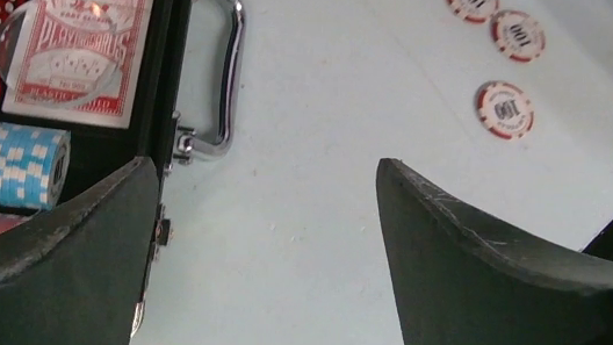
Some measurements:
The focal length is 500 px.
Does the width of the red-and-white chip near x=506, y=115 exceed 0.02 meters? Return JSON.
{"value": true}
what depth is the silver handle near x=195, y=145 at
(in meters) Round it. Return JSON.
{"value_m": 0.27}
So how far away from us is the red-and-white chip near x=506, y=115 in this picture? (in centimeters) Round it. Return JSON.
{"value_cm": 34}
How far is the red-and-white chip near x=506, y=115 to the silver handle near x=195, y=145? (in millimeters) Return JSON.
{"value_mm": 212}
